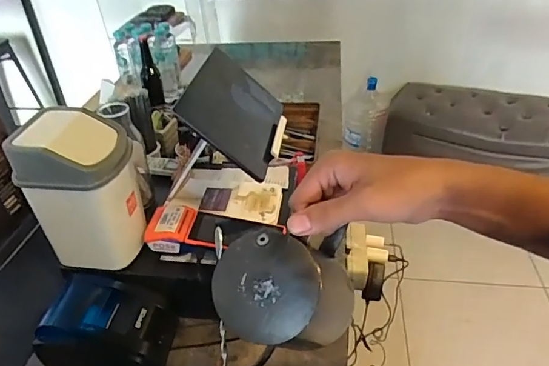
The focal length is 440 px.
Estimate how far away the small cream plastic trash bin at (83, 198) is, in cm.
67.5
